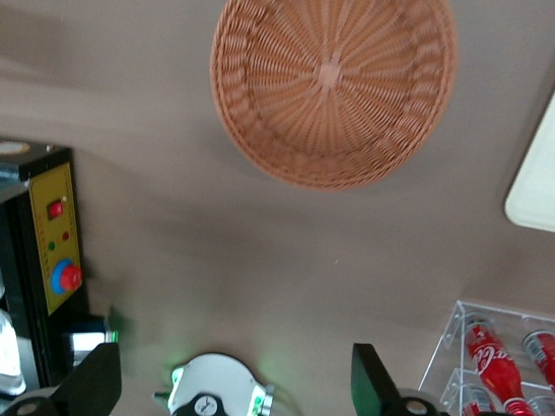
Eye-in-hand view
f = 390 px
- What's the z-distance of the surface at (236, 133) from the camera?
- The z-distance from the camera to the surface at (236, 133) is 20.8 in.
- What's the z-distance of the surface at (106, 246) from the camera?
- The z-distance from the camera to the surface at (106, 246) is 26.8 in.
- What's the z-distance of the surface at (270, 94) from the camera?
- The z-distance from the camera to the surface at (270, 94) is 21.4 in.
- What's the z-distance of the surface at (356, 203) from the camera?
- The z-distance from the camera to the surface at (356, 203) is 23.4 in.
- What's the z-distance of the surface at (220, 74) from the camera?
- The z-distance from the camera to the surface at (220, 74) is 19.9 in.
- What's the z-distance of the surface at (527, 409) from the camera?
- The z-distance from the camera to the surface at (527, 409) is 19.0 in.
